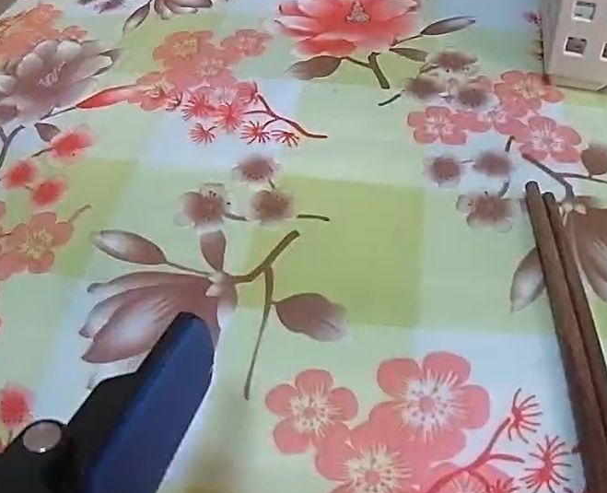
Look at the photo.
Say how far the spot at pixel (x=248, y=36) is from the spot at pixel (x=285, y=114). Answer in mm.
68 millimeters.
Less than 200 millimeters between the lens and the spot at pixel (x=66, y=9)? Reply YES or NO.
NO.
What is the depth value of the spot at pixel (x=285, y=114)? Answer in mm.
231 millimeters.
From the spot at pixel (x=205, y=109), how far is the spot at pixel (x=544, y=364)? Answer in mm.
168 millimeters.
